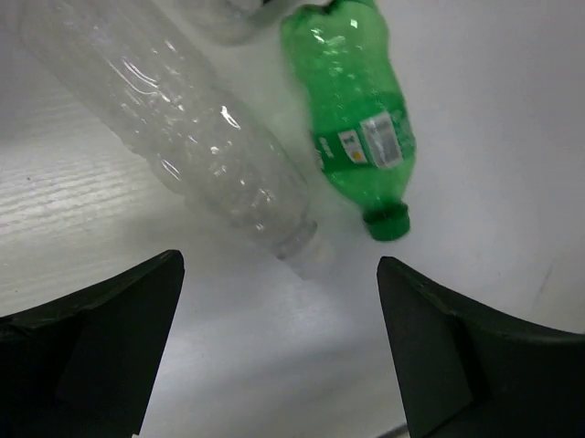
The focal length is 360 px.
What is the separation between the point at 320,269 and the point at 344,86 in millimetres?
127

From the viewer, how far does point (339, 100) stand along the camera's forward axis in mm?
209

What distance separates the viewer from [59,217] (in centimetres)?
20.9

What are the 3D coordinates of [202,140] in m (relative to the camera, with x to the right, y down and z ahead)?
(-0.058, -0.052, 0.230)

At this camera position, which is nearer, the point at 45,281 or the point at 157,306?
the point at 157,306

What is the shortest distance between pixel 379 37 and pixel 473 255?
0.651 ft

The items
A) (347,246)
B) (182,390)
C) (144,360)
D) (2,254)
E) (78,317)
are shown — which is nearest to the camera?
(78,317)

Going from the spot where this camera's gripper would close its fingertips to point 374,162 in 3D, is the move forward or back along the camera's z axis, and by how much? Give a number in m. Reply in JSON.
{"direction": "forward", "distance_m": 0.066}

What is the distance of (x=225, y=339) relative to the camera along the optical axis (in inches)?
9.63

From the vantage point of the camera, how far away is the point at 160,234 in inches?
8.94

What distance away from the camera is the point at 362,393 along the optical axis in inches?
11.07

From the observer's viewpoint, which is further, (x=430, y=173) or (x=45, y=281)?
(x=430, y=173)

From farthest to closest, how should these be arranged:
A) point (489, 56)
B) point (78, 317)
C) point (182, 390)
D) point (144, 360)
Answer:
point (489, 56) > point (182, 390) > point (144, 360) > point (78, 317)

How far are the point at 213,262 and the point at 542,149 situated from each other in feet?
1.010

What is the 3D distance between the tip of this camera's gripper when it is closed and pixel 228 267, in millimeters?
101

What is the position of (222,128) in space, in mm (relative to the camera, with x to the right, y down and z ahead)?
(-46, -61, 234)

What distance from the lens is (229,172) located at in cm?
23.7

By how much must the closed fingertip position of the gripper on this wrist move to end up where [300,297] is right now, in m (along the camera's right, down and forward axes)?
(0.012, 0.038, 0.110)

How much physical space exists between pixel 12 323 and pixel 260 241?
17.9 centimetres

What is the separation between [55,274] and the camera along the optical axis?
0.210 m

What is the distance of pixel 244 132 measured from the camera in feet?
0.781

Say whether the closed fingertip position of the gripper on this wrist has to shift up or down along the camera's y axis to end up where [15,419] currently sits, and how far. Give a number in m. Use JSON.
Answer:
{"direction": "down", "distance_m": 0.020}

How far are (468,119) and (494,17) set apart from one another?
0.089m

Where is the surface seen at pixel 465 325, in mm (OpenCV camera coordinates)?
(37, 22, 76)

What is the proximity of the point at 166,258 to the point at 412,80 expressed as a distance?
0.235 m

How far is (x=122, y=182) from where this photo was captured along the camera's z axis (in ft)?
0.715
